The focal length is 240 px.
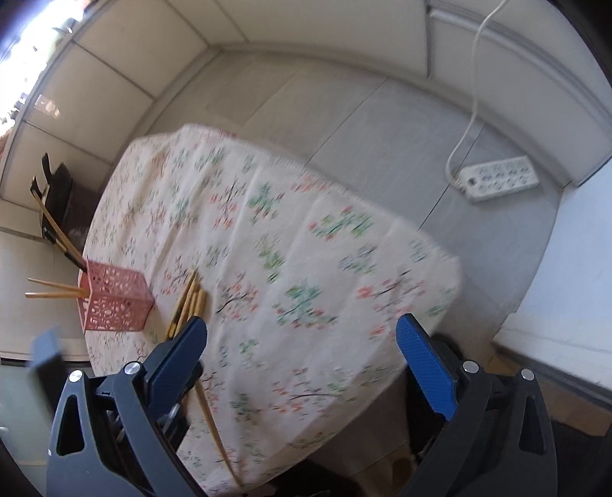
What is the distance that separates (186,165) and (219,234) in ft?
0.48

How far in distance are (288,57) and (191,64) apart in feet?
1.96

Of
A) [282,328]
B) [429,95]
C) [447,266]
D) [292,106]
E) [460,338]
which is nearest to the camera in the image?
[447,266]

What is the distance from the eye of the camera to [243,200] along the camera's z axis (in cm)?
24.4

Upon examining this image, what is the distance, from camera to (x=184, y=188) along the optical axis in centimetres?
28.5

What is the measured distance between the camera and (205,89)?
0.81 metres

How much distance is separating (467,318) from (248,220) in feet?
1.39

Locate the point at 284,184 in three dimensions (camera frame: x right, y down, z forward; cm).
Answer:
(-1.8, -6.8, 22.9)

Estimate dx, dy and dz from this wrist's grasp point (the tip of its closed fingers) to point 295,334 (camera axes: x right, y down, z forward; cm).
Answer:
(-0.6, 3.5, 7.0)

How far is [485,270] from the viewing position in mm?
355

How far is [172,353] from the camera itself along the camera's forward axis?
0.07 meters

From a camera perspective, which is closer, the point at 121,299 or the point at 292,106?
the point at 121,299

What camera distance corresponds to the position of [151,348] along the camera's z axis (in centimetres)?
26.8

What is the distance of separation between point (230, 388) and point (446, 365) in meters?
0.22

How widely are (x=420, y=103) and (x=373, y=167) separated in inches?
9.61

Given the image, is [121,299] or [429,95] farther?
[429,95]

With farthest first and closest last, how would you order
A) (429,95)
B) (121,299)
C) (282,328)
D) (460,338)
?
(429,95) → (460,338) → (121,299) → (282,328)

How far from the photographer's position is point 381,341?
17.1 cm

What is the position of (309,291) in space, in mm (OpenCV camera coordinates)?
(7, 34, 201)

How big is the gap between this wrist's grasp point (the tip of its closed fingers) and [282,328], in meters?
0.08

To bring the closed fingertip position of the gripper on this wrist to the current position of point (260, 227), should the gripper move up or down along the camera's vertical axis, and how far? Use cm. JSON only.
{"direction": "up", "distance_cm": 6.1}

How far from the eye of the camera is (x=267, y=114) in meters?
0.62

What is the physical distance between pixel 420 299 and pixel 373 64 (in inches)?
25.43

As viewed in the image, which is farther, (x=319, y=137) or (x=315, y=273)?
(x=319, y=137)

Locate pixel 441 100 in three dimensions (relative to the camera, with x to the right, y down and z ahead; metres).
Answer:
(0.362, -0.394, 0.433)

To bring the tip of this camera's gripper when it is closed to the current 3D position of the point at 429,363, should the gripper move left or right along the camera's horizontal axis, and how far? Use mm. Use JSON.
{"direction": "right", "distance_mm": 47}

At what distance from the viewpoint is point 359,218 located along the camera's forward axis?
7.87 inches
